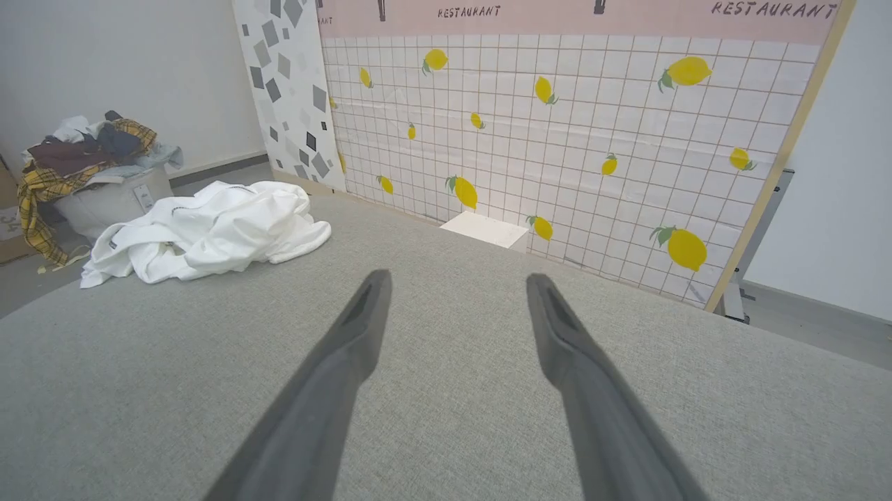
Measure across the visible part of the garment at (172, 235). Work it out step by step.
True size ~ 26.6 cm
Edge pixels: (91, 250), (310, 212)
Size in the image = sqrt((310 - 91)**2 + (250 - 212)**2) = 222 px
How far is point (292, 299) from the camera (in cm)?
36.0
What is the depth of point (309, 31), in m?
1.127
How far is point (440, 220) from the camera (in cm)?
115.0
